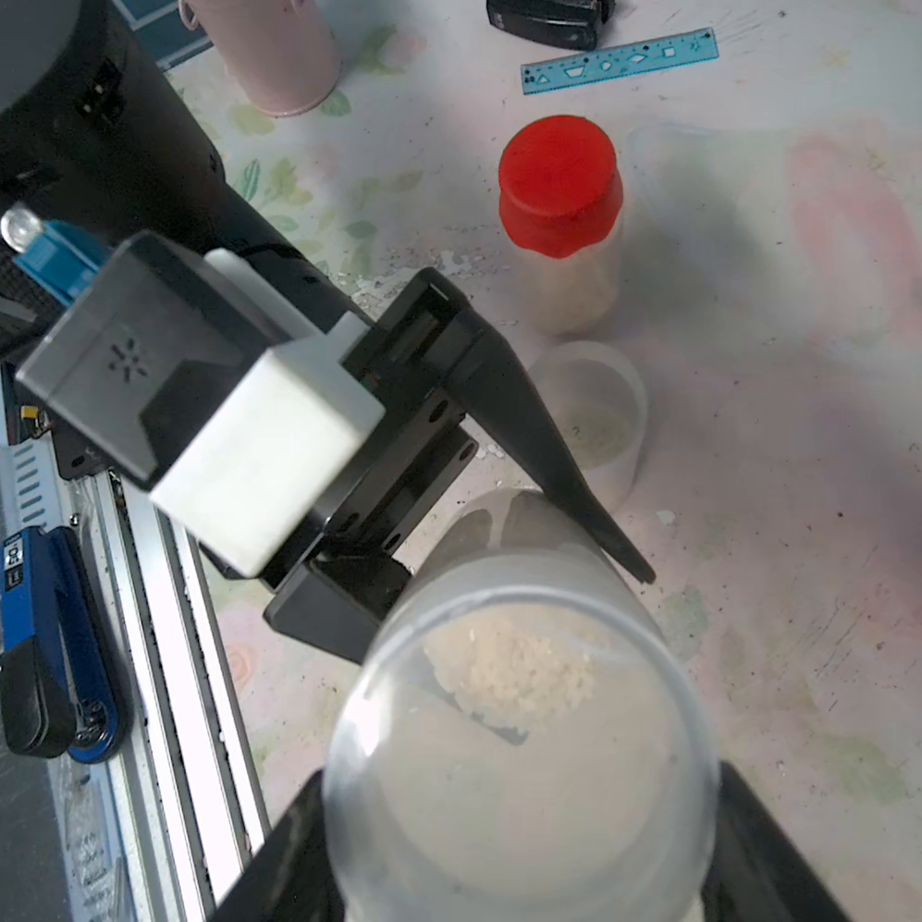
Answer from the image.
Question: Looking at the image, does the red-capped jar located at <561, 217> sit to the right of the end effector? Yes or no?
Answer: Yes

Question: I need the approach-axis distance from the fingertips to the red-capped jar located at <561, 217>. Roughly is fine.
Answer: 11 inches

